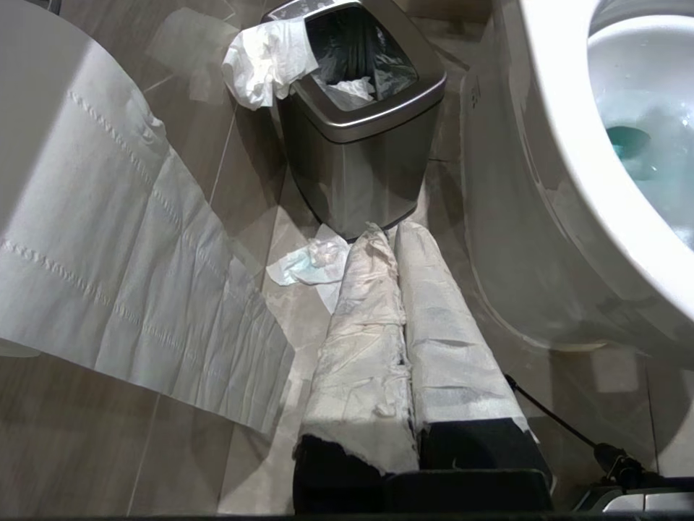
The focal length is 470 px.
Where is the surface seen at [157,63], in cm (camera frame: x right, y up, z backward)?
(-16.5, 17.1, -40.9)

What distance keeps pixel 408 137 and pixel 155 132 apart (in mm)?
454

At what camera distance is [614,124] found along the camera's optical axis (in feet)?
2.017

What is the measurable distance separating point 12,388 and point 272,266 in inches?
22.47

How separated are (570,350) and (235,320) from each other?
0.613 m

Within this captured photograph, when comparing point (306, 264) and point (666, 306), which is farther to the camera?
point (306, 264)

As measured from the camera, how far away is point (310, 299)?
800 mm

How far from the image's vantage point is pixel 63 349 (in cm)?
16.0

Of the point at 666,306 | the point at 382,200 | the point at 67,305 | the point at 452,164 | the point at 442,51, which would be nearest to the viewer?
the point at 67,305

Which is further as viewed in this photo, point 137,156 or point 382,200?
point 382,200

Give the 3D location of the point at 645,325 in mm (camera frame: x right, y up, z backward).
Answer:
(244, -53, -379)

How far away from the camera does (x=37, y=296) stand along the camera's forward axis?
0.148 metres

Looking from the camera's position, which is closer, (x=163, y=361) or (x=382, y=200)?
(x=163, y=361)

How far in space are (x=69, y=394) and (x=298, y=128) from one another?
1.413 ft

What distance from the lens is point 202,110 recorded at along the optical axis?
0.505 meters

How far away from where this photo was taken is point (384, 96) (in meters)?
0.709

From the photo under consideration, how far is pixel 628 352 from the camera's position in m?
0.766

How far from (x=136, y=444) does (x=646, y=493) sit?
18.77 inches

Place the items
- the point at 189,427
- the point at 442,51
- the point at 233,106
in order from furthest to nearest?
the point at 442,51, the point at 233,106, the point at 189,427

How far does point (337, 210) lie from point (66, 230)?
594 mm

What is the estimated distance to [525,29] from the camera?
1.461ft

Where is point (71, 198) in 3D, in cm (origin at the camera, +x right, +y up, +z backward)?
(-9.4, 2.1, -16.0)

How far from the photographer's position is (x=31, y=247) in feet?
0.478
